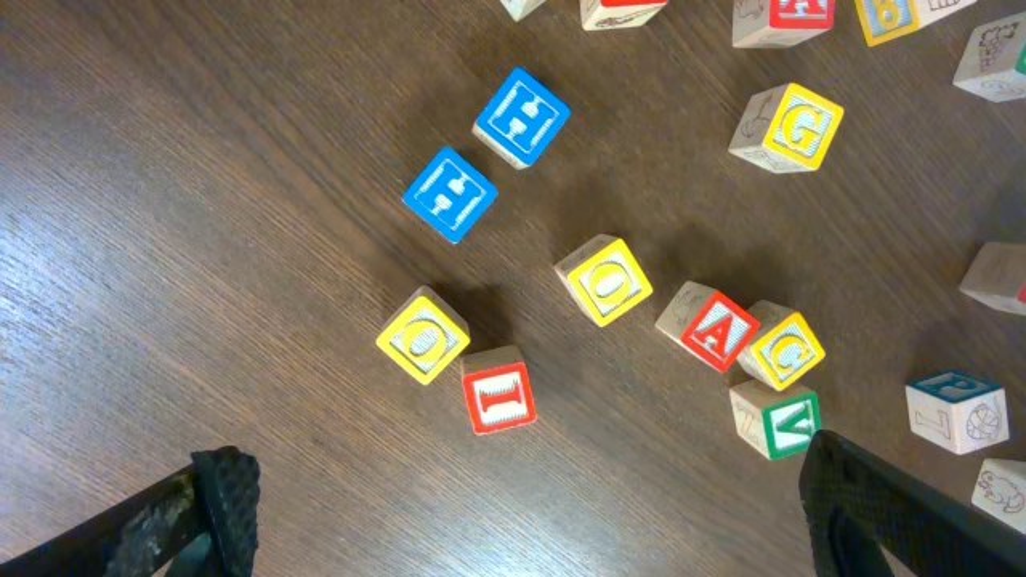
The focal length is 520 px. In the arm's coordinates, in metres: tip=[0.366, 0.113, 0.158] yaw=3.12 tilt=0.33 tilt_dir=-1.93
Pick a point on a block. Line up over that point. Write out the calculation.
Block: at (425, 335)
Where the gripper would land: (473, 309)
Offset right in the image ≈ -0.022 m
Offset up in the image ≈ -0.005 m
Image right, in the arm's axes = (cos(yaw), sin(yaw)) = (cos(3.12), sin(3.12)) = (-1.000, 0.022)
Image up, in the arm's axes = (-sin(yaw), cos(yaw)) = (-0.022, -1.000)
Move = offset right * image right + offset up * image up = -0.022 * (-1.000, 0.022) + (-0.005) * (-0.022, -1.000) = (0.022, 0.005) m
Goal = tip + move = (0.366, 0.113) + (0.022, 0.005) = (0.388, 0.118) m
Length of the move = sqrt(0.022^2 + 0.005^2) = 0.023 m
Lined up before moving (within 0.02 m)? 0.023 >= 0.02, so no
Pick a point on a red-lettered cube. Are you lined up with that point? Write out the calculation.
Red-lettered cube: at (497, 382)
Where the gripper would land: (473, 309)
Offset right in the image ≈ 0.010 m
Offset up in the image ≈ -0.028 m
Image right, in the arm's axes = (cos(yaw), sin(yaw)) = (cos(3.12), sin(3.12)) = (-1.000, 0.022)
Image up, in the arm's axes = (-sin(yaw), cos(yaw)) = (-0.022, -1.000)
Move = offset right * image right + offset up * image up = 0.010 * (-1.000, 0.022) + (-0.028) * (-0.022, -1.000) = (-0.009, 0.028) m
Goal = tip + move = (0.366, 0.113) + (-0.009, 0.028) = (0.357, 0.141) m
Length of the move = sqrt((-0.009)^2 + 0.028^2) = 0.029 m
Lined up (within 0.02 m)? 0.029 >= 0.02, so no
